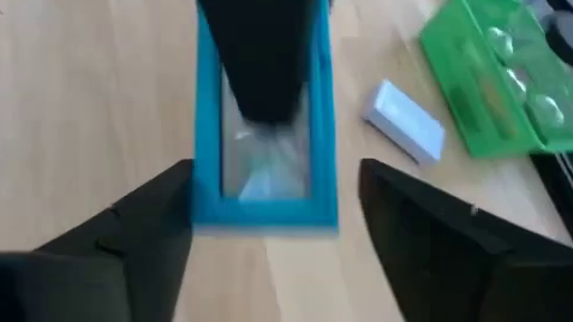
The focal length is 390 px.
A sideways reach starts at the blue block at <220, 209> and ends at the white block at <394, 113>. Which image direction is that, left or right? Right
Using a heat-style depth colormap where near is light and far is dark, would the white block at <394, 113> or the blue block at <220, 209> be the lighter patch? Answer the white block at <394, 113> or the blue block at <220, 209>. The blue block
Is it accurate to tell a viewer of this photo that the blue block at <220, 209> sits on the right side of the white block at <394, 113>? No
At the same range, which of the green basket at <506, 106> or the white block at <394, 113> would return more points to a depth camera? The green basket
